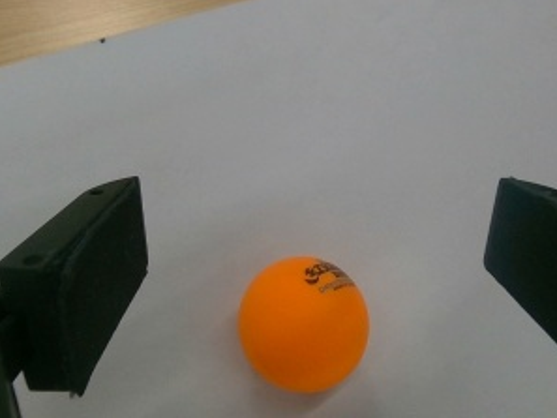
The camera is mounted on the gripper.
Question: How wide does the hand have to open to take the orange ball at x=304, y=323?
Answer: about 38 mm

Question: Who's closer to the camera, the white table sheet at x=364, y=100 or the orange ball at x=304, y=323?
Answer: the orange ball

